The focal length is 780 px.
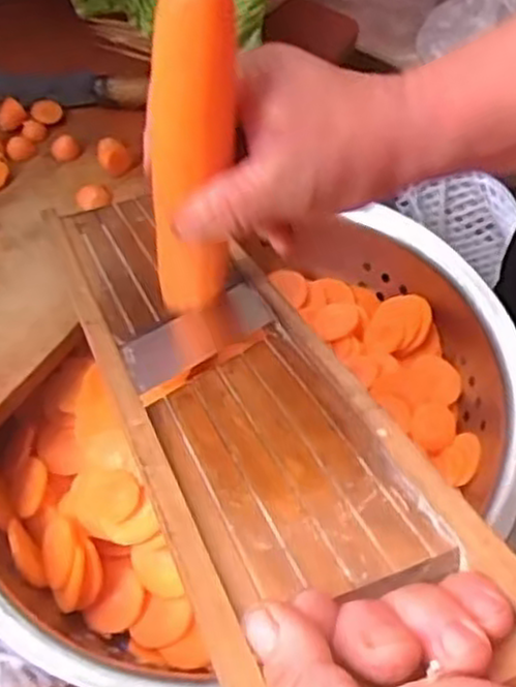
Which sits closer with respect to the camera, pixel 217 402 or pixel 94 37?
pixel 217 402

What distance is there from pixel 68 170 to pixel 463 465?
34.0 centimetres

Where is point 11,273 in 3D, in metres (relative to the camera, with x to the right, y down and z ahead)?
(-0.161, -0.046, 0.514)

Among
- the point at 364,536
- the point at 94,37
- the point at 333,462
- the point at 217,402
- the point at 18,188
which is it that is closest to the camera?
the point at 364,536

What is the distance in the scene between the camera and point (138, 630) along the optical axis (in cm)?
45.1

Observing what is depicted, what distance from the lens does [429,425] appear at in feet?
1.673

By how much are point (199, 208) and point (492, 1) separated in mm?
529

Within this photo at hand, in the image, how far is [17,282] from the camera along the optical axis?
51.0 centimetres

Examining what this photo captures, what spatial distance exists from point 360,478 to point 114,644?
242mm

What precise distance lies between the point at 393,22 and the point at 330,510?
0.653 metres

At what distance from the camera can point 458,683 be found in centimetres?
19.5

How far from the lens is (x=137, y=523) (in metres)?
0.452

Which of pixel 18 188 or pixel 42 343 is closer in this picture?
pixel 42 343

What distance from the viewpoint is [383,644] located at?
8.44 inches

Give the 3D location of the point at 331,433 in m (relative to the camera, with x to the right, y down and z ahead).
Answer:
(0.029, 0.035, 0.308)

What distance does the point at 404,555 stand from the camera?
0.834ft

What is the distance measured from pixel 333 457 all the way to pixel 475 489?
0.213m

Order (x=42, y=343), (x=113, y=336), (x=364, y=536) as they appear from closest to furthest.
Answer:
1. (x=364, y=536)
2. (x=113, y=336)
3. (x=42, y=343)

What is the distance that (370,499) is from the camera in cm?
27.6

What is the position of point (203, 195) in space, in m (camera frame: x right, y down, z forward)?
(-0.023, -0.061, 0.326)

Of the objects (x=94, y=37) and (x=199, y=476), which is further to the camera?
(x=94, y=37)

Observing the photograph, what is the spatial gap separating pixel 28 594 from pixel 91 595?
35mm

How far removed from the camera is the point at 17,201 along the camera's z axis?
543 millimetres
